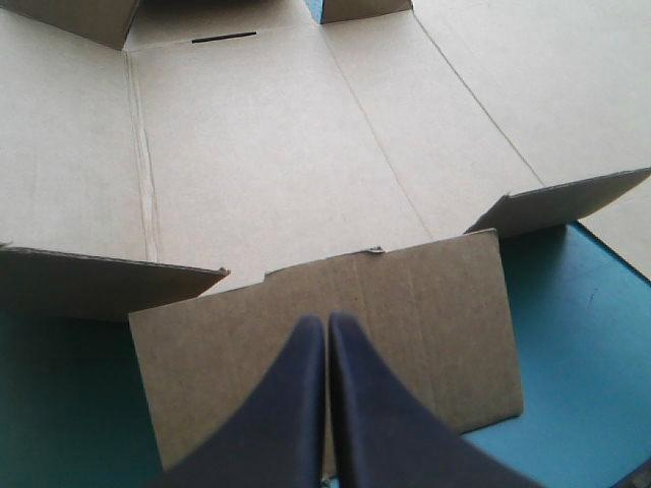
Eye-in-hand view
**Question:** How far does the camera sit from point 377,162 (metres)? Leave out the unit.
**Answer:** 0.379

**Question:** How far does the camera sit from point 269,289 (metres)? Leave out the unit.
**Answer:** 0.224

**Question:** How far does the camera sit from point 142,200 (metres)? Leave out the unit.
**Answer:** 0.351

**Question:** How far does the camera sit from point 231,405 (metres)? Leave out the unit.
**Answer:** 0.217

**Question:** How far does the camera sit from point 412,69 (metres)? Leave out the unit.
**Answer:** 0.453

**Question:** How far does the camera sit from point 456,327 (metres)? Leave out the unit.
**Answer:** 0.242

